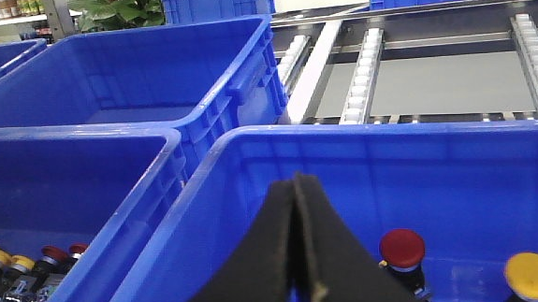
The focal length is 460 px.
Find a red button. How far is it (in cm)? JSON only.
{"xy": [401, 245], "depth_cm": 40.1}
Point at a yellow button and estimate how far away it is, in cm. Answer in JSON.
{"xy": [534, 278], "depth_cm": 34.9}
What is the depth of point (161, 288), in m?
0.335
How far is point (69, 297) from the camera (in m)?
0.318
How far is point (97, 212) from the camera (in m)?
0.581
